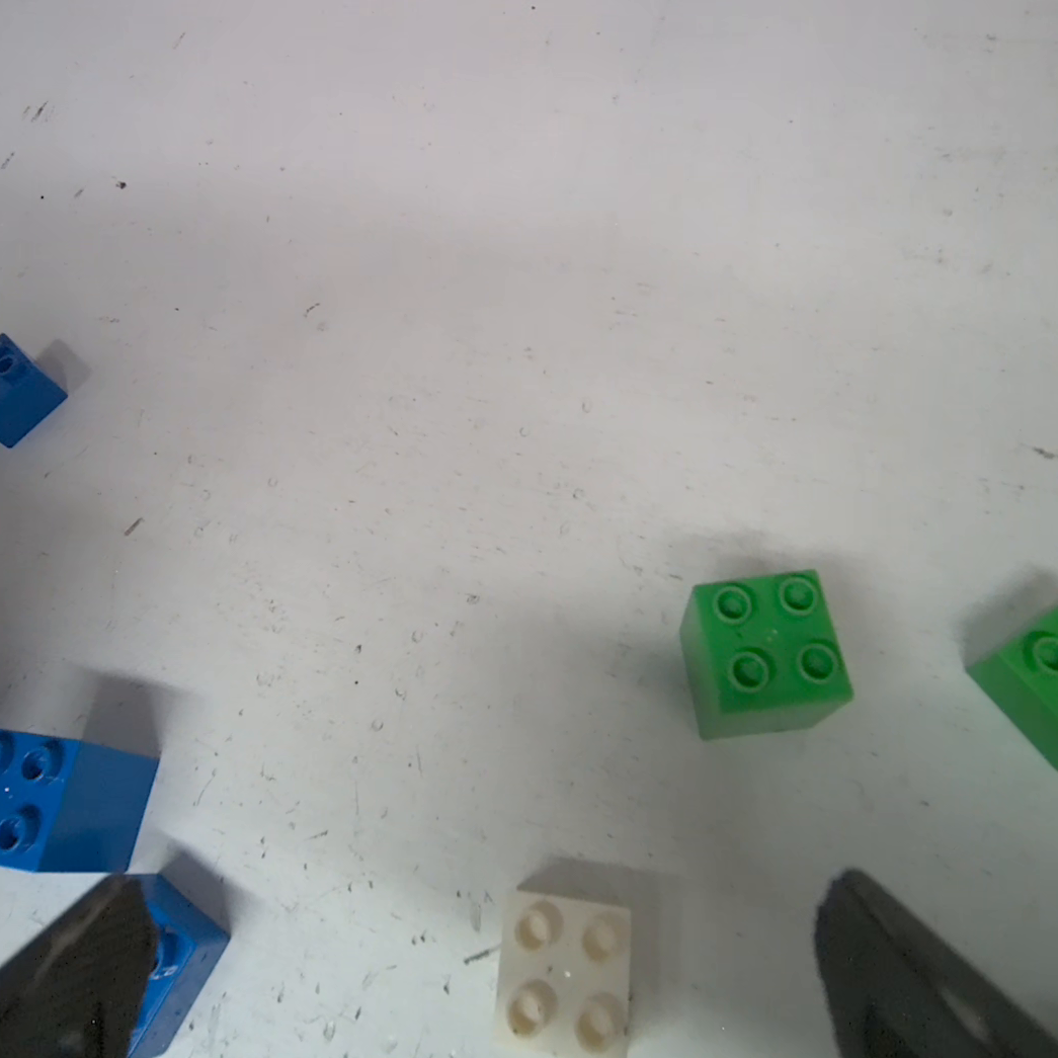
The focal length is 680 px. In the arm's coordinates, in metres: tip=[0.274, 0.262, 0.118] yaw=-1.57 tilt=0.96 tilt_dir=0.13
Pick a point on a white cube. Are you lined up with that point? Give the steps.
White cube: pixel (568, 965)
Where the gripper would land if it went straight down: (551, 907)
Error right in the image ≈ 0.004 m
Error up in the image ≈ -0.012 m
Image right, in the arm's axes = (cos(yaw), sin(yaw)) = (cos(-1.57), sin(-1.57)) = (0.001, -1.000)
Image up, in the arm's axes = (-sin(yaw), cos(yaw)) = (1.000, 0.001)
Move = error right * image right + error up * image up = 0.004 * (0.001, -1.000) + (-0.012) * (1.000, 0.001) = (-0.012, -0.004) m
New position = tip + move = (0.274, 0.262) + (-0.012, -0.004) = (0.262, 0.258) m
Length of the move = sqrt((-0.012)^2 + (-0.004)^2) = 0.013 m
Lined up (within 0.02 m)? 0.013 < 0.02, so yes
